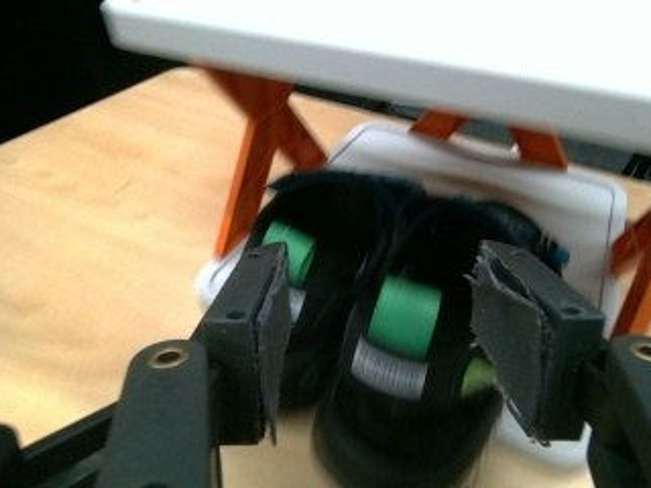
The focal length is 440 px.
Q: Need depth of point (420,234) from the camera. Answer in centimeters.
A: approximately 18.2 cm
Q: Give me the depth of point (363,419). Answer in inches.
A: approximately 6.9 in
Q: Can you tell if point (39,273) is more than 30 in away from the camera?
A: no
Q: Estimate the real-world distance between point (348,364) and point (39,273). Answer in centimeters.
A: approximately 24.8 cm
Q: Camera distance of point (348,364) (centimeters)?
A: approximately 16.7 cm
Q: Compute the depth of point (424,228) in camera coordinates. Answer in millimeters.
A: approximately 182 mm
